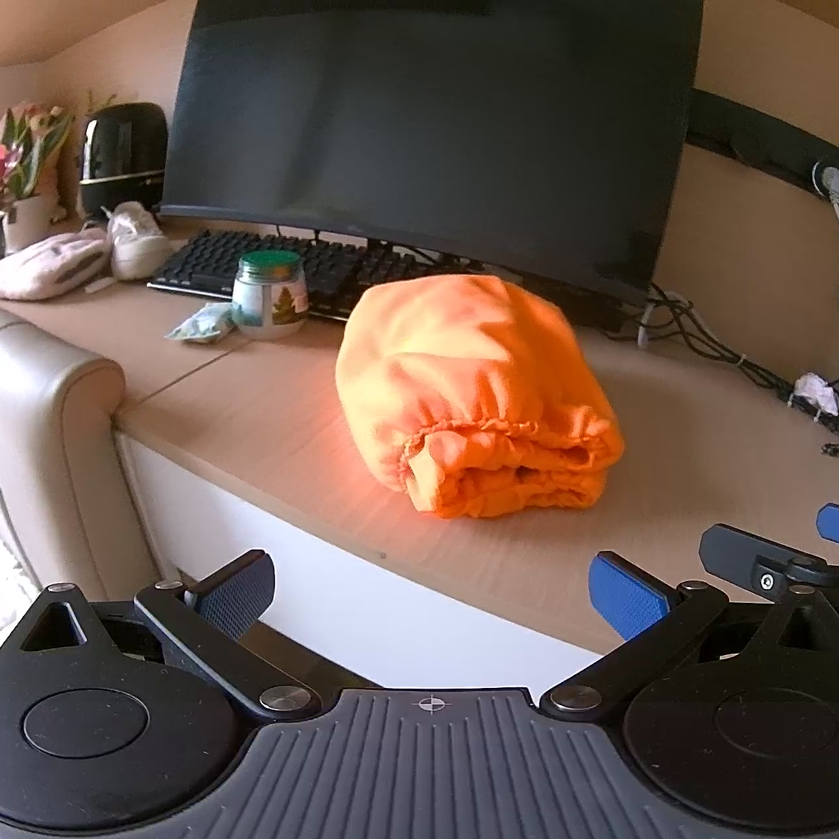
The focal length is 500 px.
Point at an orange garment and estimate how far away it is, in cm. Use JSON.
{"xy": [469, 390], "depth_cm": 33.6}
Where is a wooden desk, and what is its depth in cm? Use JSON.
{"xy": [271, 423], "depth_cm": 42.1}
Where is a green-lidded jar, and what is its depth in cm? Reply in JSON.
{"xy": [269, 294], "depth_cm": 51.3}
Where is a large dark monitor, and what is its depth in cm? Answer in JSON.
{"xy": [429, 132], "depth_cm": 50.0}
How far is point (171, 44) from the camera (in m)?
0.755
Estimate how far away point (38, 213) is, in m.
0.921
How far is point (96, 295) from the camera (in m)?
0.667
